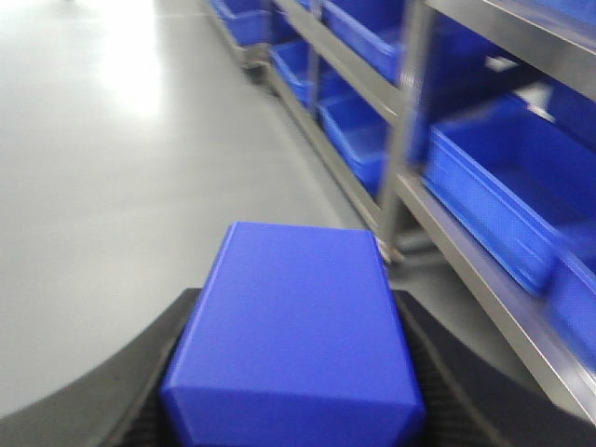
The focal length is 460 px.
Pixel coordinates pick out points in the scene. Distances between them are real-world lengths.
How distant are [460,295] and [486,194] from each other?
0.521m

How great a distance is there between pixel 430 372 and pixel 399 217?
1296mm

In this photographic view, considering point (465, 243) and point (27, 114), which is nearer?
point (465, 243)

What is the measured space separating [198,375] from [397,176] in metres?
1.221

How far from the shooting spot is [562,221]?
3.652 ft

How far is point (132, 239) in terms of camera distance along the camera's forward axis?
1.593m

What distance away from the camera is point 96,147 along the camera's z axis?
205.2 cm

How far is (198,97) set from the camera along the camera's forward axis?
244.6 cm

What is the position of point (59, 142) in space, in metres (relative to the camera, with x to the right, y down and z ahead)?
(-1.064, -0.297, 2.083)

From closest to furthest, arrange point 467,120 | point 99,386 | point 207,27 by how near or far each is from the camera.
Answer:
point 99,386, point 467,120, point 207,27

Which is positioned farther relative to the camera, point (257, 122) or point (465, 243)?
point (257, 122)

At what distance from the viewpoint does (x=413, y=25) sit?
3.415 ft

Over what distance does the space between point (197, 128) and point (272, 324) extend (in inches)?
86.02

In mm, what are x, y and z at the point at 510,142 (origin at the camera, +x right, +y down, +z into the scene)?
(581, -177, 1256)

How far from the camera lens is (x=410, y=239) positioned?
62.54 inches

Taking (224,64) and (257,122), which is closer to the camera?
(257,122)

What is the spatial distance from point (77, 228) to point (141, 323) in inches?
20.80

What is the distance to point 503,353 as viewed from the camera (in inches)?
49.72

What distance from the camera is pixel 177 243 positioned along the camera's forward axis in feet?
5.198

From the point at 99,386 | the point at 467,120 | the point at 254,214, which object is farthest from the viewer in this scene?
the point at 254,214

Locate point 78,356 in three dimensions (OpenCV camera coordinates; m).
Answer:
(-0.582, 0.397, 1.243)

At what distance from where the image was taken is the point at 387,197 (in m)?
1.340

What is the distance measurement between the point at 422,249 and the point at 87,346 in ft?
3.517
